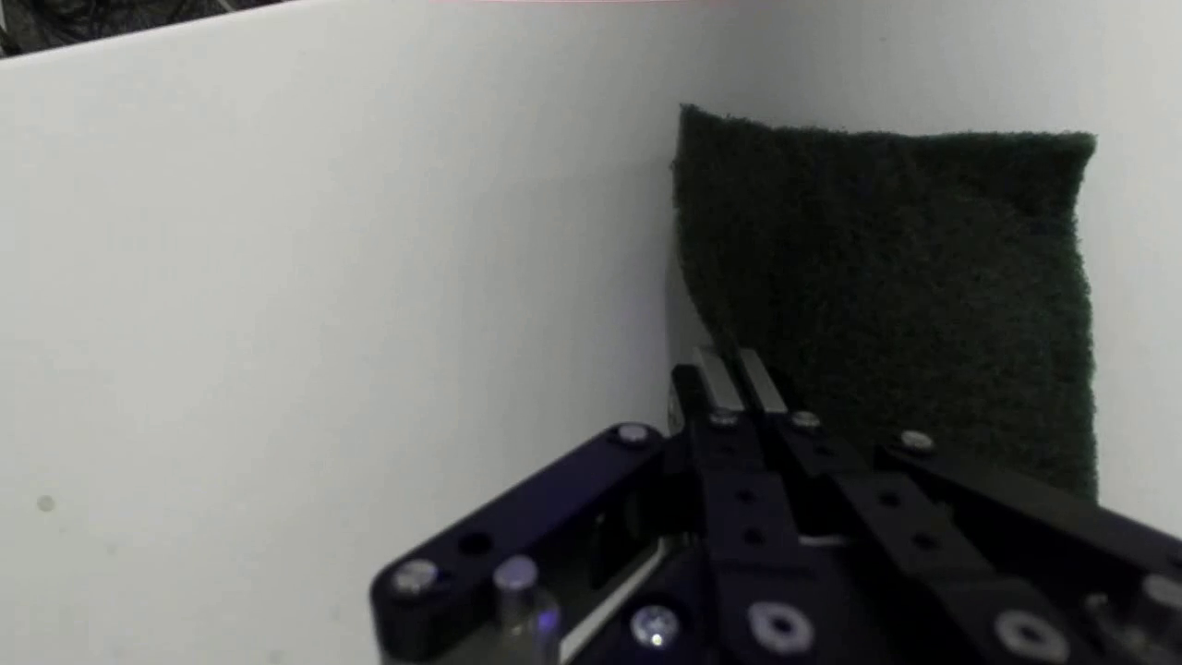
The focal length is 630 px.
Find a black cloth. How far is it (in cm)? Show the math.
Pixel: (905, 277)
Edge pixels: (687, 288), (1092, 317)
Apparent size = sqrt((1092 - 687)^2 + (317 - 288)^2) = 406 px
Real size: about 11.3 cm
Distance from the camera = focal length * real size / apparent size = 630 * 11.3 / 406 = 17.5 cm
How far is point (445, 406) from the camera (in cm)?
18.0
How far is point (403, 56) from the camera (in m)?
0.185
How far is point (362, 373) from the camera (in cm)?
18.1
